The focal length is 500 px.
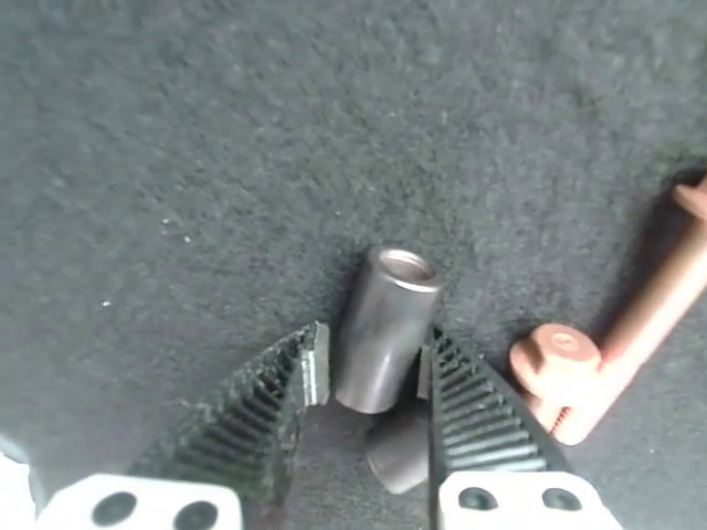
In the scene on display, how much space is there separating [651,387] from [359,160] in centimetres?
10.1

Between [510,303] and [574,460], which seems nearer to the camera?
[510,303]

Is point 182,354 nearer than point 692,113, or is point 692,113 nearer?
point 692,113

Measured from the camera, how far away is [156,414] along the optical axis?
5.74 inches

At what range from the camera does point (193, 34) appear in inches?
3.99

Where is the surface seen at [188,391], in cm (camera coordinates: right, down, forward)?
(-4.5, 3.8, 14.2)

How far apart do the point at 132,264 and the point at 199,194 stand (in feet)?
0.086

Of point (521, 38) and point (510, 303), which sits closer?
point (521, 38)

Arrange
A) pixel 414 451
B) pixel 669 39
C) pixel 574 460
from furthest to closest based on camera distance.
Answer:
pixel 574 460, pixel 414 451, pixel 669 39

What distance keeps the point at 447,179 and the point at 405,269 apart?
23mm

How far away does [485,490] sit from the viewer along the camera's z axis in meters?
0.077

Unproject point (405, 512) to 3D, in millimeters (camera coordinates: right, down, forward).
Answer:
(18, 82, 162)

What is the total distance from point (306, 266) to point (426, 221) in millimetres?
31

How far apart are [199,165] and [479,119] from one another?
0.062 metres

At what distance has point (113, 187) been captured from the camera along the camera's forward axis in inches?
4.54

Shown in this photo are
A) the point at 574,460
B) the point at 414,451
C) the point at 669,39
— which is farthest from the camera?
the point at 574,460

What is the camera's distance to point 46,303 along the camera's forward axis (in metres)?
0.130

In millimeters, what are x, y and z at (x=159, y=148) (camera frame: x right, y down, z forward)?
(-42, -24, 111)

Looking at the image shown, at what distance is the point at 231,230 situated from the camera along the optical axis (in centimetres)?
11.9

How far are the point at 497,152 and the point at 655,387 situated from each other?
0.269ft

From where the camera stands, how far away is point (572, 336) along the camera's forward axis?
12.3 centimetres

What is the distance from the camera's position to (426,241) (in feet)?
0.390

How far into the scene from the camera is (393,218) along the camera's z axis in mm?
117
